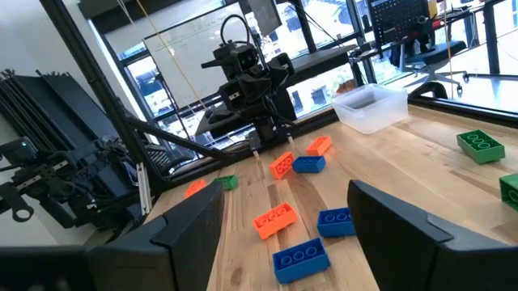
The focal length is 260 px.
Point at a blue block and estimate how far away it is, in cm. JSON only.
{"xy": [301, 261], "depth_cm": 30.9}
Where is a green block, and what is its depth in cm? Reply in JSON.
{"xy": [482, 149], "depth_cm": 36.7}
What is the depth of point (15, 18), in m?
2.825
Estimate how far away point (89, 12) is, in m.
3.244
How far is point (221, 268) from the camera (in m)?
0.378
